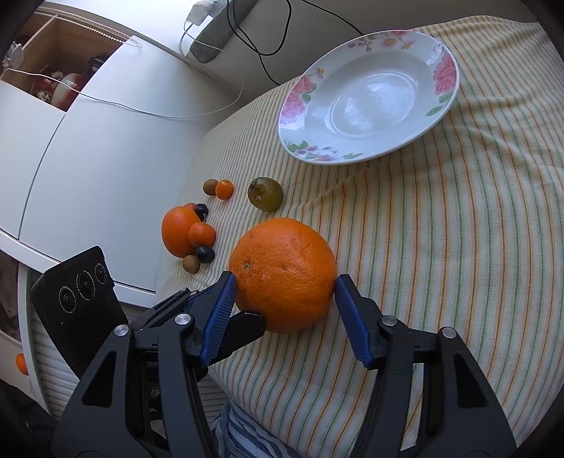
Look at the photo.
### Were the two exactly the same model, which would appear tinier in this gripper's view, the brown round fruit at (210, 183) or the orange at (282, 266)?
the brown round fruit

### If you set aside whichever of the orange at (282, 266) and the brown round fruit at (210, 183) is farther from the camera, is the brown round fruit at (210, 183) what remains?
no

